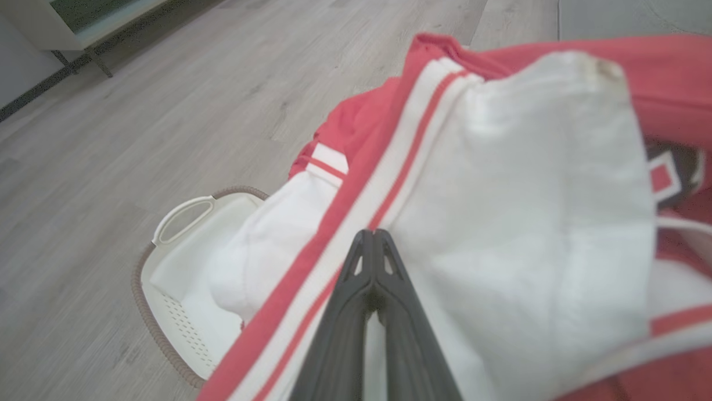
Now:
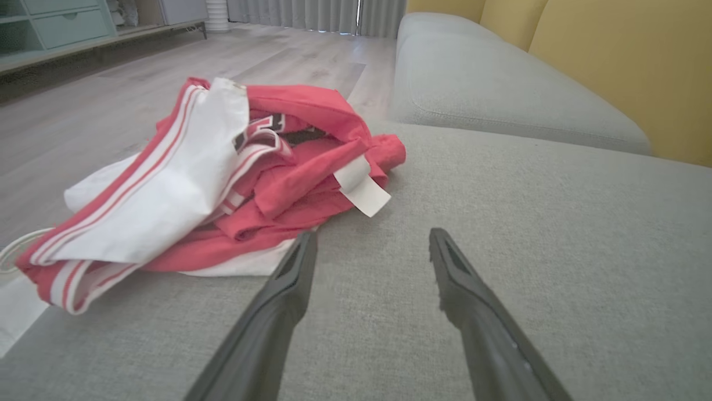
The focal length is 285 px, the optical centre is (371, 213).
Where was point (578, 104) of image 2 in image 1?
out of view
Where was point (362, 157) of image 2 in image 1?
out of view
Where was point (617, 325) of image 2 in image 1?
out of view
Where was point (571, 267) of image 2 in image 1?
out of view
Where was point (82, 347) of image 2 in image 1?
out of view
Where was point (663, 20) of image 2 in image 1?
out of view
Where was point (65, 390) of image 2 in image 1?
out of view
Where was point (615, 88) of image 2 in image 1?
out of view
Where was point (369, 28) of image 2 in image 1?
out of view
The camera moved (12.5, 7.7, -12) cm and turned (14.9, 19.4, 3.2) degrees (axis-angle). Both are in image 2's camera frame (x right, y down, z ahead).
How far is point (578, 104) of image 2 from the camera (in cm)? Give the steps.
In image 1: out of view, so can't triangulate
Depth by eye ≈ 61.7 cm
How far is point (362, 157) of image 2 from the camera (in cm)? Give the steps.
In image 1: out of view, so can't triangulate
Depth by eye ≈ 19.8 cm
